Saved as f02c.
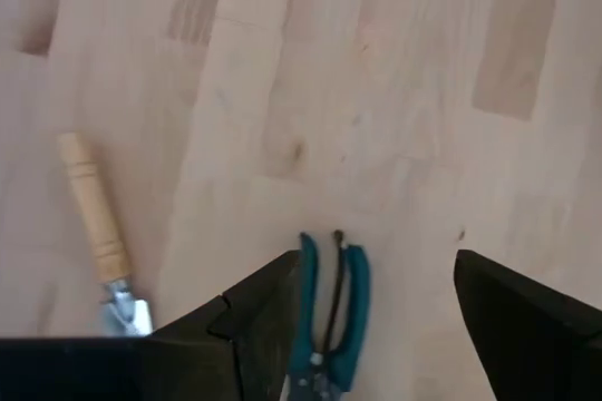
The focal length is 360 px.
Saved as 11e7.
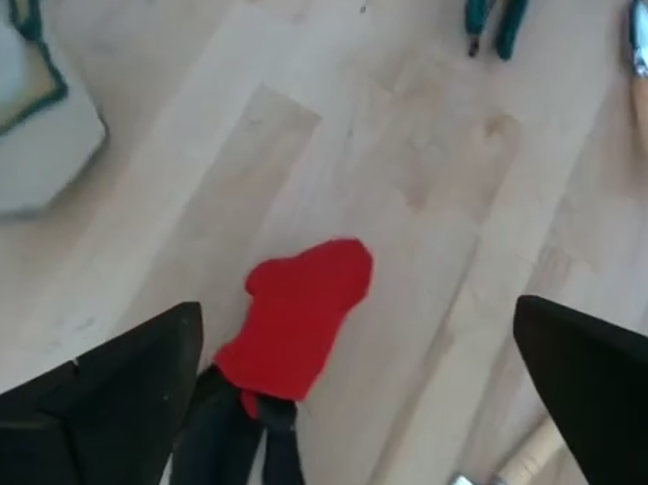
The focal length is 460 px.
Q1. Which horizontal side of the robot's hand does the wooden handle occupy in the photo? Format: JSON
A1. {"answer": "right"}

